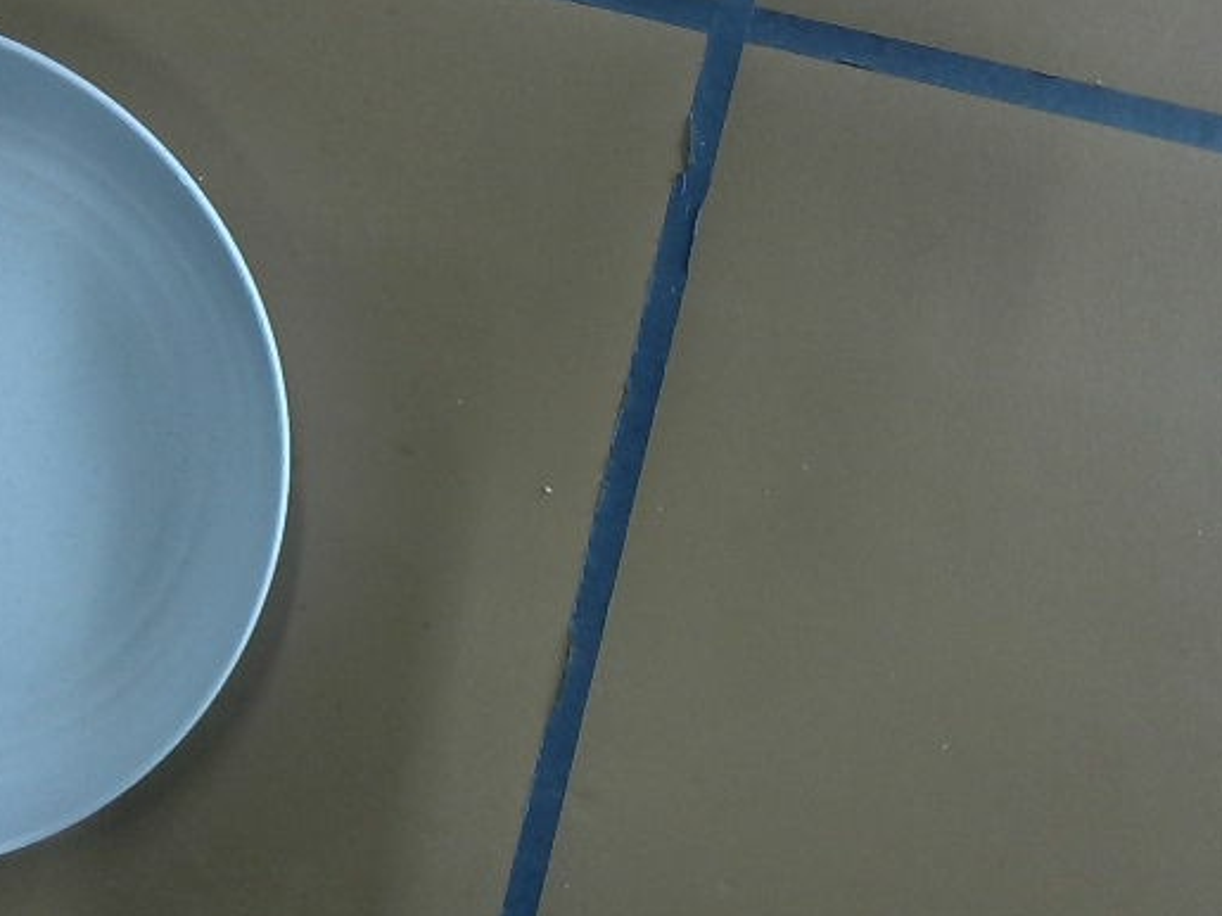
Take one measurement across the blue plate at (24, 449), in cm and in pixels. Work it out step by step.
Actual size ≈ 20.3 cm
Opposite edges: (61, 67), (61, 829)
Apparent size = 829 − 67 = 762 px
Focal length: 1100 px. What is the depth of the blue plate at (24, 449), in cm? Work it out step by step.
Depth = focal length × actual size ÷ apparent size = 1100 × 20.3 ÷ 762 = 29.3 cm
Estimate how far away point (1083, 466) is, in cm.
31.5
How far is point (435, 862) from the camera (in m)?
0.321
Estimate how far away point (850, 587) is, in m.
0.317
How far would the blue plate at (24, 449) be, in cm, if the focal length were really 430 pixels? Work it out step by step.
Depth = focal length × actual size ÷ apparent size = 430 × 20.3 ÷ 762 = 11.5 cm
